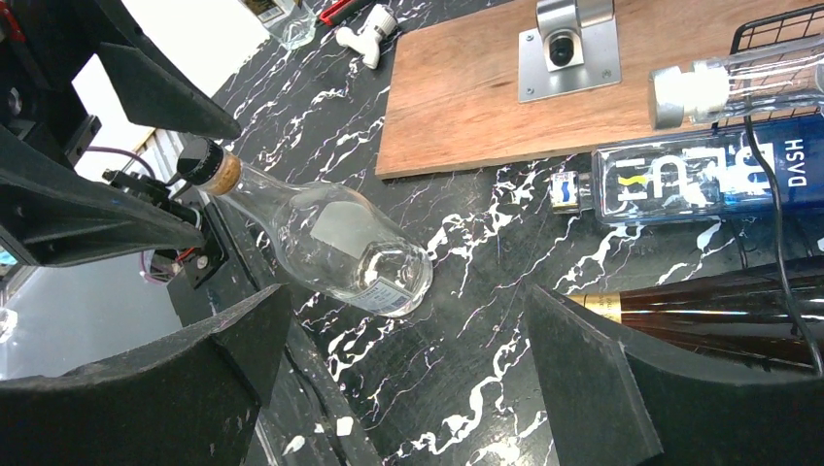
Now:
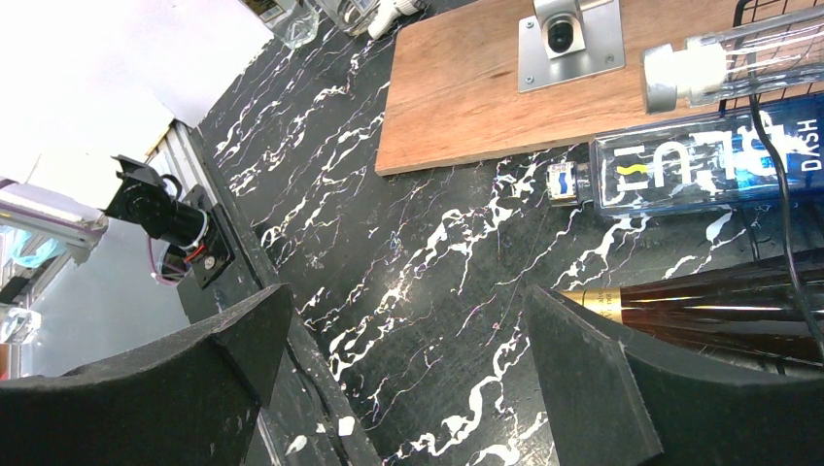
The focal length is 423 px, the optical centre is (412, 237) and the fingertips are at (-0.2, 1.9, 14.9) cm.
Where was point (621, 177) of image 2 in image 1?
[624, 187]
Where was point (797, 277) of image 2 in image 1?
[787, 283]
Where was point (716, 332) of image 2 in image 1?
[707, 334]
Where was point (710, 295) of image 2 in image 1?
[703, 300]
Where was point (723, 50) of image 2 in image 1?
[727, 75]
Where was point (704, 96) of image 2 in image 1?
[708, 115]
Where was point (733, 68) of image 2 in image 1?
[732, 90]
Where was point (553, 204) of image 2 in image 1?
[554, 211]
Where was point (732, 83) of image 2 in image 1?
[730, 104]
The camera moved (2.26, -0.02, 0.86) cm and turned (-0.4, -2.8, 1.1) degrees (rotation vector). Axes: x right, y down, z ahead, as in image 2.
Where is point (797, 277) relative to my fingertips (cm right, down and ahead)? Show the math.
Same point in image 1: (787, 283)
Lens distortion: small
With the camera's turn undone = (787, 283) rotated by (0.4, 2.8, -1.1) degrees = (826, 274)
Parallax in x = 826 - 797 = 29 px
Pixels from centre = 826 - 412 = 414 px
Depth = (focal length × move right - pixels from centre × move ahead) / parallax = (423 × 2.26 - 414 × 0.86) / 29 = (955.98 - 356.04) / 29 = 599.94 / 29 = 20.7 cm
Right of the camera ≈ 19.1 cm
Down from the camera ≈ 2.0 cm
From the fingertips = (right, down, depth) - fingertips = (19.1, 2.0, 20.7) - (-0.2, 1.9, 14.9) = (19.3, 0.1, 5.8) cm
Between the fingers? no
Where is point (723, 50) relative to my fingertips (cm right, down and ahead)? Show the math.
Same point in image 1: (727, 75)
Lens distortion: small
With the camera's turn undone = (727, 75) rotated by (0.4, 2.8, -1.1) degrees = (758, 59)
Parallax in x = 758 - 723 = 35 px
Pixels from centre = 758 - 412 = 346 px
Depth = (focal length × move right - pixels from centre × move ahead) / parallax = (423 × 2.26 - 346 × 0.86) / 35 = (955.98 - 297.56) / 35 = 658.42 / 35 = 18.8 cm
Right of the camera ≈ 14.0 cm
Down from the camera ≈ -8.4 cm
From the fingertips = (right, down, depth) - fingertips = (14.0, -8.4, 18.8) - (-0.2, 1.9, 14.9) = (14.2, -10.3, 3.9) cm
Between the fingers? no
